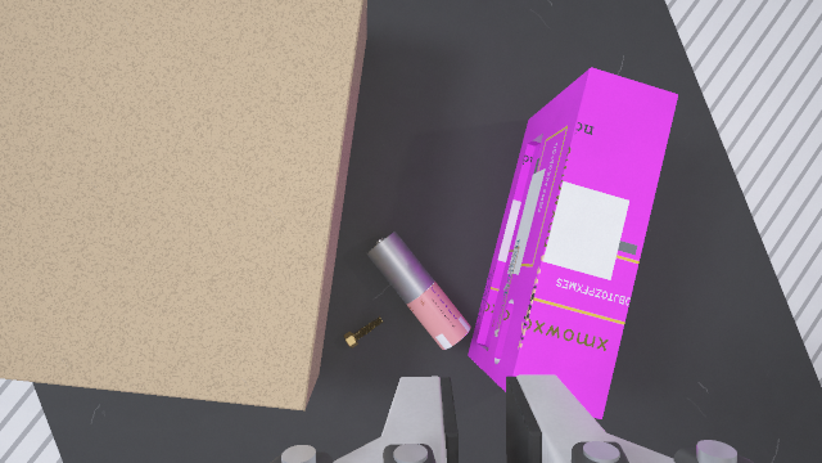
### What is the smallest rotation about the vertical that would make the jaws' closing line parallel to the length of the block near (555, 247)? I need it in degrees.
Approximately 74 degrees

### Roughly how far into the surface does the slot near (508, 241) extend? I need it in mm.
Approximately 5 millimeters

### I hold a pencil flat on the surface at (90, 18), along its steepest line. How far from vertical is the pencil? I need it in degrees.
Approximately 90 degrees

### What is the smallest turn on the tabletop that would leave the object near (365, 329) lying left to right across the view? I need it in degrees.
Approximately 33 degrees

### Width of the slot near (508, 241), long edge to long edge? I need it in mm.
Approximately 26 millimeters

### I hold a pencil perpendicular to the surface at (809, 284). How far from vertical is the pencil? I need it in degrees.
Approximately 0 degrees

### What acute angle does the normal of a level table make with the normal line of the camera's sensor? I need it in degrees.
Approximately 6 degrees

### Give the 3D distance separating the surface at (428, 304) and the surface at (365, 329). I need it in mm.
Approximately 41 millimeters

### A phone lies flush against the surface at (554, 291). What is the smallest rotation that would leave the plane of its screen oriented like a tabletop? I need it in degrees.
Approximately 0 degrees

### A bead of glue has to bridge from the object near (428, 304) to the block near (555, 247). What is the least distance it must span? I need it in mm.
Approximately 5 millimeters

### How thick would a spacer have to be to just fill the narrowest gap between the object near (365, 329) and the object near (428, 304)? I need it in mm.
Approximately 17 millimeters

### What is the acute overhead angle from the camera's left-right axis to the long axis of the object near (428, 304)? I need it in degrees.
Approximately 51 degrees

